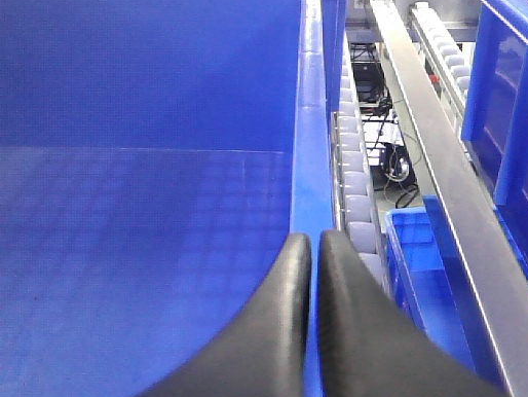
the roller lane at <354, 182> left-right offset from the gripper axis: Right: 4 centimeters
the roller lane at <354, 182> approach-axis distance ahead of gripper: 33 centimeters
